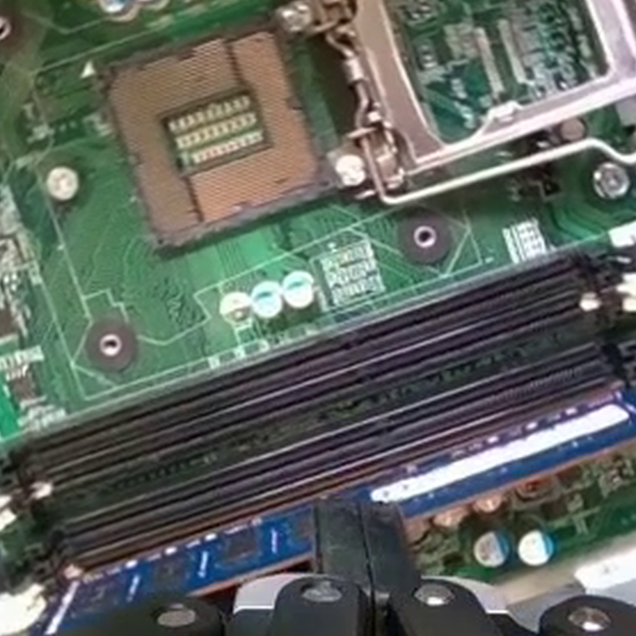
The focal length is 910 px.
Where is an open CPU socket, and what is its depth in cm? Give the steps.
Pixel: (213, 124)
Endpoints: (186, 46), (244, 222)
Apparent span = sqrt((244 - 186)^2 + (222 - 46)^2) = 185 px
Actual span ≈ 4.1 cm
Depth = focal length * actual span / apparent span = 910 * 4.1 / 185 = 20.2 cm
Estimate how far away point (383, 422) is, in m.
0.200
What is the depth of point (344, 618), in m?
0.106
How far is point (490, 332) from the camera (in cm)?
19.9
